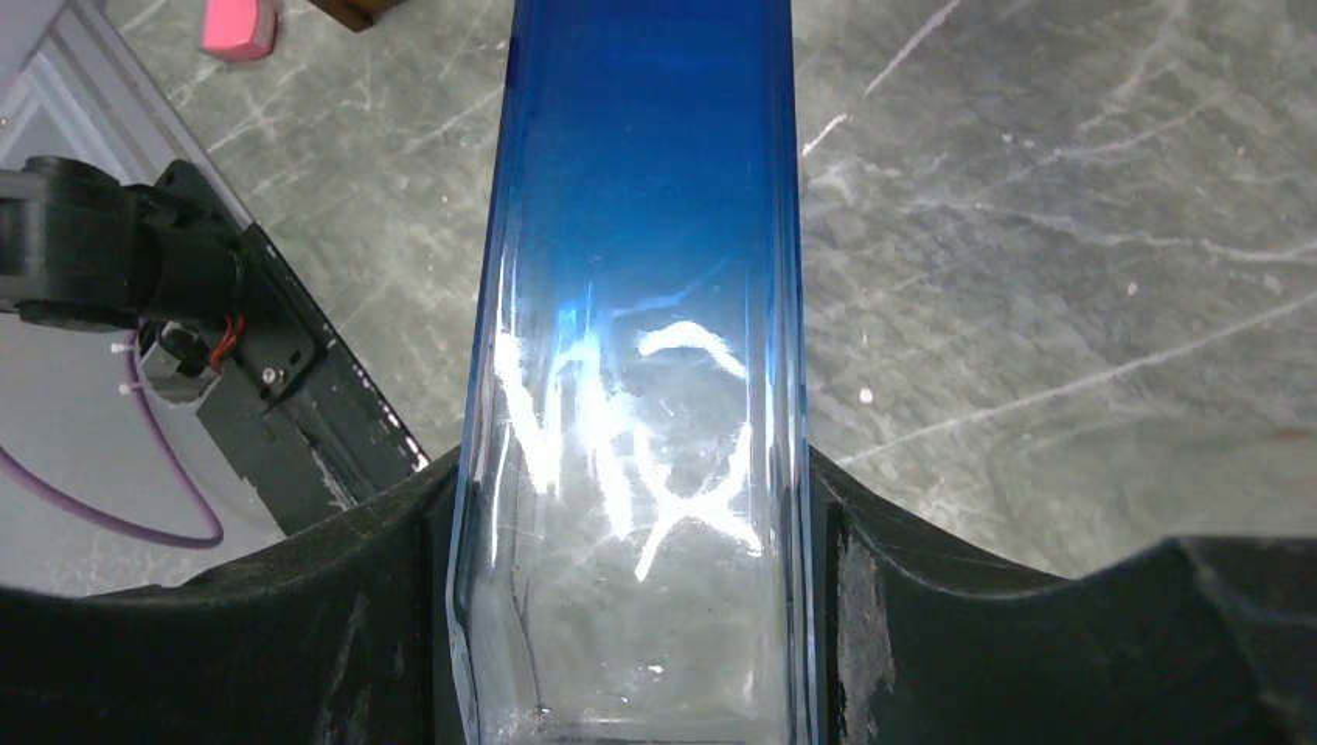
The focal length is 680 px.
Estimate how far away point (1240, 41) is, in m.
0.305
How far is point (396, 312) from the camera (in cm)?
43.8
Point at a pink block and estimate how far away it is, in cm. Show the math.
Position in the image: (225, 39)
Edge pixels: (202, 31), (274, 31)
Size in the image = 274 − 202 = 72 px
True size ≈ 5.1 cm
Distance from the camera = focal length × true size ÷ size in the image = 680 × 5.1 ÷ 72 = 48.2 cm
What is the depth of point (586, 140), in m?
0.131
